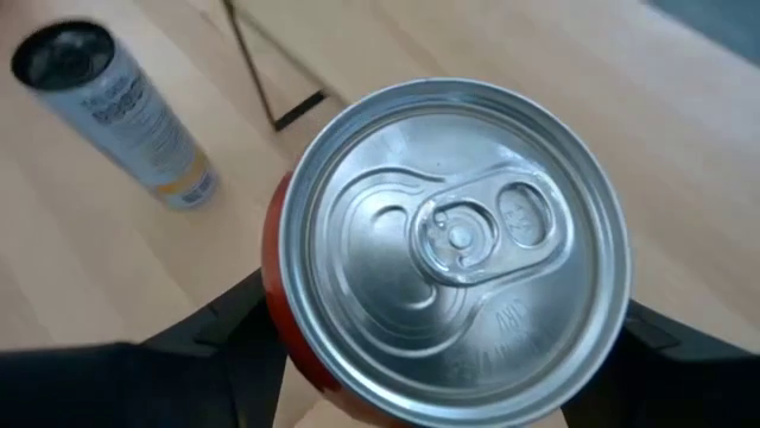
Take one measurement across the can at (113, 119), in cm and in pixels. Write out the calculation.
Physical size ~ 5.2 cm
Opposite edges: (93, 143), (149, 81)
Size in pixels = sqrt((149 - 93)**2 + (143 - 81)**2) = 84 px
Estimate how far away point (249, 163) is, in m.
0.367
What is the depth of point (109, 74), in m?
0.215
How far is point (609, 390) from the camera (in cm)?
7.4
